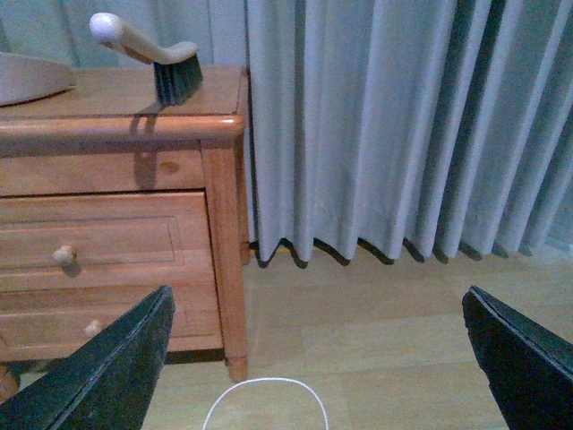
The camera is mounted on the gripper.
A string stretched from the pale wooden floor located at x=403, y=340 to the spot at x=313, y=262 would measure 33.9 centimetres.
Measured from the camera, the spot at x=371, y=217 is 93.5 centimetres away.
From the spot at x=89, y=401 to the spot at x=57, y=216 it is 45.5 centimetres.
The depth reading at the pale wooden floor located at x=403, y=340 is 79.1 centimetres.
